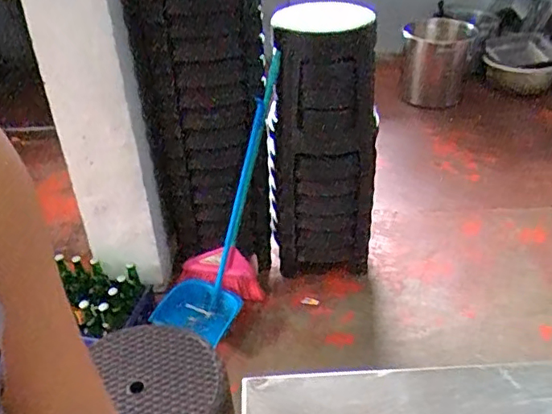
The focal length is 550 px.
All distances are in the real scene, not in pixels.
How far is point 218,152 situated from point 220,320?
22.88 inches

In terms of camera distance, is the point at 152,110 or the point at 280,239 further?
the point at 280,239

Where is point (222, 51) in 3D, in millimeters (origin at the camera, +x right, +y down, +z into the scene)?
(-146, -424, 1497)

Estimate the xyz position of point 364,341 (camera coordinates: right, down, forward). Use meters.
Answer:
(0.295, 0.445, 1.825)

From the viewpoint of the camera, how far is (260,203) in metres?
2.067

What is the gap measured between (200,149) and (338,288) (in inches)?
28.17

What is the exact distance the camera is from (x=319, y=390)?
699mm

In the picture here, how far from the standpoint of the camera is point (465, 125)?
2.448m

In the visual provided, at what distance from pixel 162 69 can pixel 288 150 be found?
50.4 centimetres

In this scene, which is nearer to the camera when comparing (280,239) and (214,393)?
(214,393)

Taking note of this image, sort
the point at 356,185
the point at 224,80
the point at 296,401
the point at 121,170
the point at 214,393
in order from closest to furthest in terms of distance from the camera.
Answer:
the point at 296,401 < the point at 214,393 < the point at 224,80 < the point at 121,170 < the point at 356,185

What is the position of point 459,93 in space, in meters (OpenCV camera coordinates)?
(0.872, -0.536, 2.605)

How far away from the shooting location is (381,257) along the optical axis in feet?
6.862

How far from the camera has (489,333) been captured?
5.755ft

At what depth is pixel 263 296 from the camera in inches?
76.44

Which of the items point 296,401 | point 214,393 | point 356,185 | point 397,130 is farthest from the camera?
point 397,130

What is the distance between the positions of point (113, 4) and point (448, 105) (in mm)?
1687

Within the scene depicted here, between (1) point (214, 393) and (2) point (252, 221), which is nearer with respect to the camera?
(1) point (214, 393)

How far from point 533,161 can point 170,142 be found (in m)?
1.542

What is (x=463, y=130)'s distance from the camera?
242.6 cm

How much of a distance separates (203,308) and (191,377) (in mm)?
955

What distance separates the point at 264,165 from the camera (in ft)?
6.447

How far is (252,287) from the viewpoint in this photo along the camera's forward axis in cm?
196.3
